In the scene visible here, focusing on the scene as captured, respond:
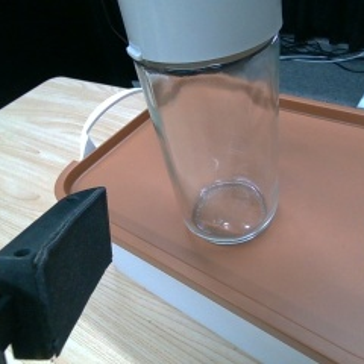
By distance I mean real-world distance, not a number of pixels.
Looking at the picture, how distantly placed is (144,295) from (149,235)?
0.09 m

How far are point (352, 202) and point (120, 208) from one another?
15.0 centimetres

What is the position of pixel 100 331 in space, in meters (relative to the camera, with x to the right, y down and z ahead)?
(-0.063, 0.117, 0.264)

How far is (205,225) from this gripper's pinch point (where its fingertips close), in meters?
0.07

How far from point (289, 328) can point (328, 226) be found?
0.07 meters

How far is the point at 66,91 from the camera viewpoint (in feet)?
1.96

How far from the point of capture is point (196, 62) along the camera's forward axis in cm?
11.5

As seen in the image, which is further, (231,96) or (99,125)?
(99,125)

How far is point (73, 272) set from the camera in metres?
0.08

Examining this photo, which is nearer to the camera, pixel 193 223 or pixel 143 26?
pixel 143 26

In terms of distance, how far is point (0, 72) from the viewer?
45.67 inches

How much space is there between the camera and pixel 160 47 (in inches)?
4.52

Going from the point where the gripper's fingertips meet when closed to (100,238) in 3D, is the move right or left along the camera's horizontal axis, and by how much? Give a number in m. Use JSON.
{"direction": "left", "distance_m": 0.041}

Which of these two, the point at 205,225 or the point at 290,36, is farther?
the point at 290,36

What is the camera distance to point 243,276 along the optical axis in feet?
0.57

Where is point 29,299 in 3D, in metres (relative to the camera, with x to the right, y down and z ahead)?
(-0.029, 0.023, 0.066)

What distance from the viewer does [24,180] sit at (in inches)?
17.00

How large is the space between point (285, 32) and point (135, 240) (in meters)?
2.07

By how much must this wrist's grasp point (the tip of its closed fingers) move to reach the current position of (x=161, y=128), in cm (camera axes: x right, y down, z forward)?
(-2.8, -3.0, 3.7)

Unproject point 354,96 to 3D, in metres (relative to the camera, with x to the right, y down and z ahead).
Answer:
(0.800, -0.399, 1.460)

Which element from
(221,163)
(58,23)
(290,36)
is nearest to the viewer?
(221,163)

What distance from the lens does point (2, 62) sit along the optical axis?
1.16 meters

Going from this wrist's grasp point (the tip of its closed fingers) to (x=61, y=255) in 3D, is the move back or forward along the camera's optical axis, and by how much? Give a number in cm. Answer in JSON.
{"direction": "back", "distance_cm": 3.9}

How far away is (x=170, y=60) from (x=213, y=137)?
0.04 metres

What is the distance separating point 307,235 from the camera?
0.18 meters

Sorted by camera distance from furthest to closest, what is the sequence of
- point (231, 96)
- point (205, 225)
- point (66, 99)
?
point (66, 99), point (205, 225), point (231, 96)

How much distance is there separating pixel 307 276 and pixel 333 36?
1964mm
